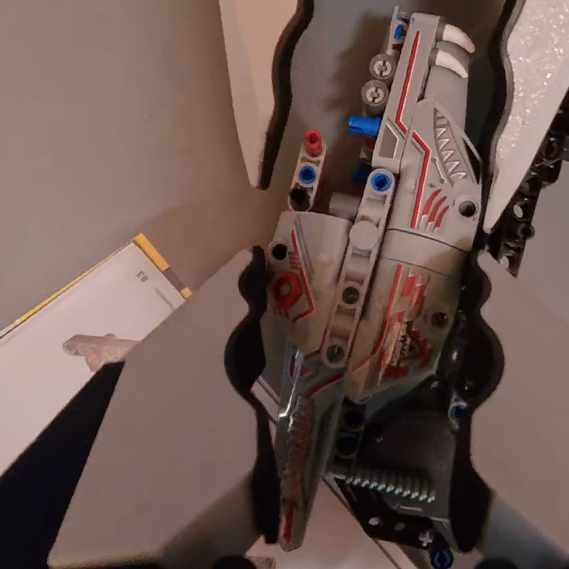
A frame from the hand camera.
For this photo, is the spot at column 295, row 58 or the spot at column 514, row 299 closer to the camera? spot at column 514, row 299
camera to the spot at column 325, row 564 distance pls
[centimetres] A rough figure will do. 19
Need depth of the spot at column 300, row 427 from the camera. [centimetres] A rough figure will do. 14
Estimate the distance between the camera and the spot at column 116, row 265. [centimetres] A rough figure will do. 19
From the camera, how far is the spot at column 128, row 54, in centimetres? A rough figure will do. 19
